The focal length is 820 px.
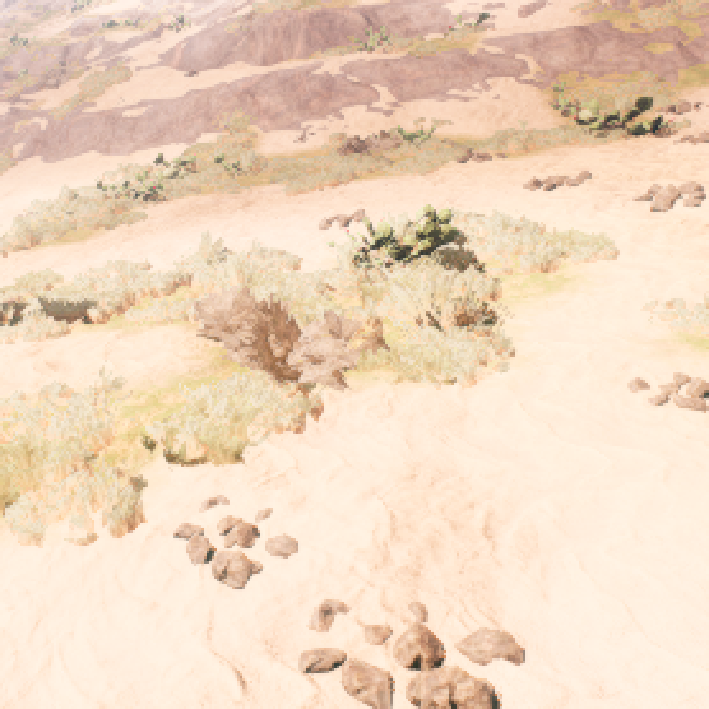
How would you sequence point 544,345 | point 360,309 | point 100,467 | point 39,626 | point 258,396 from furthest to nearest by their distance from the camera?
point 360,309 → point 544,345 → point 258,396 → point 100,467 → point 39,626

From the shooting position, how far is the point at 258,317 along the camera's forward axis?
5.12 metres

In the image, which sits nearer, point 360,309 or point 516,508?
point 516,508

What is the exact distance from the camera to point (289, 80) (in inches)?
692

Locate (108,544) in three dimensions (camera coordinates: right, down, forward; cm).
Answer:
(-107, 79, 362)

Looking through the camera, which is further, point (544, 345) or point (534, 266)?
point (534, 266)

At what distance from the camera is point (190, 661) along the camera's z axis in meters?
2.89

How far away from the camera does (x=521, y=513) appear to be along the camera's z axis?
3589 mm

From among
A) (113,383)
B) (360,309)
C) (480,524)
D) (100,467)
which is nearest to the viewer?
(480,524)

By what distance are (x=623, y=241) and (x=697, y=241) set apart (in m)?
0.56

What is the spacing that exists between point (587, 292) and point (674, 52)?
38.3ft

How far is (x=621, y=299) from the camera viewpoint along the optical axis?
5998 millimetres

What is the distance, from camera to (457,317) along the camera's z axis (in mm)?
5922

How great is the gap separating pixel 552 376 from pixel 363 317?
5.03ft

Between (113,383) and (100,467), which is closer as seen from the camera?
(100,467)

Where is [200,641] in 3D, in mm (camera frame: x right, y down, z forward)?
(-540, 937, 2974)

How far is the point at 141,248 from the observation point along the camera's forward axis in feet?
32.2

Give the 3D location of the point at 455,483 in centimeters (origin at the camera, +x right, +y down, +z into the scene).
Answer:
(42, 52, 386)

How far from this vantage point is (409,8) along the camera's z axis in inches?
779

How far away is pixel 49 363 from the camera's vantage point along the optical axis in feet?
19.0

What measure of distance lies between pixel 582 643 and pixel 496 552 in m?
0.54

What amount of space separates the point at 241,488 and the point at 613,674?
1754 mm

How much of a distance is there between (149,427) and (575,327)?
2883 mm
